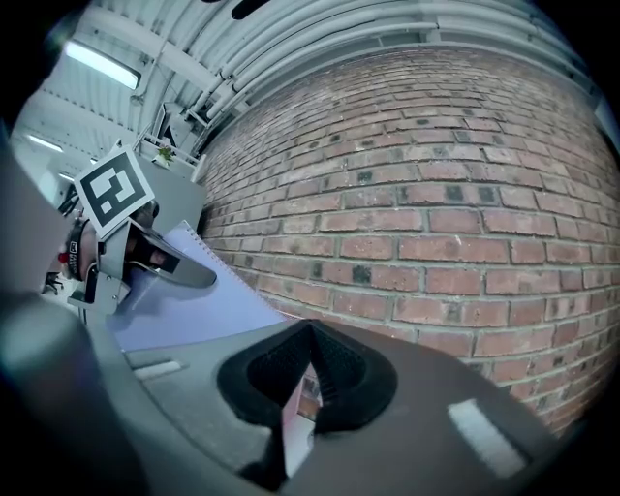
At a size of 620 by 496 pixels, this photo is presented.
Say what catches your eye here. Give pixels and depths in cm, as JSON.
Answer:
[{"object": "notebook", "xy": [199, 301], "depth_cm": 16.3}]

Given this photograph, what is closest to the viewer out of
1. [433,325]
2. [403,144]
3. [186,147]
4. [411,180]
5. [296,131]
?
[433,325]

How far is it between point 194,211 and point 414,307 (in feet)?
3.080

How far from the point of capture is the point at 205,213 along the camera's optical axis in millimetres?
801

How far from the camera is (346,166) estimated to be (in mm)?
362

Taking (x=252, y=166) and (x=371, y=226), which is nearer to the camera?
(x=371, y=226)

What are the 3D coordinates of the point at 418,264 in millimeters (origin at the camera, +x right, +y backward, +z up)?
(203, -238, -32)

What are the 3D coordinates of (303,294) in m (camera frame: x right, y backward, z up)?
(-0.015, -0.344, -0.111)

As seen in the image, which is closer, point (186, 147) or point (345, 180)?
point (345, 180)

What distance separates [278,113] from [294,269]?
2.908ft

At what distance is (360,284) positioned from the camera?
0.934 feet

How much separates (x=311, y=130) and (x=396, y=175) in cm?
38.7

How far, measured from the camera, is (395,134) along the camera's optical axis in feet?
1.003

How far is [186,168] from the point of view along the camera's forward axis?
0.970 meters

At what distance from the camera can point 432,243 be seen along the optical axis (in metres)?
0.231

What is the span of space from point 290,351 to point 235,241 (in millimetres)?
545

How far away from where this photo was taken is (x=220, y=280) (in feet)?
0.623

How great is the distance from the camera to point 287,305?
36.0cm
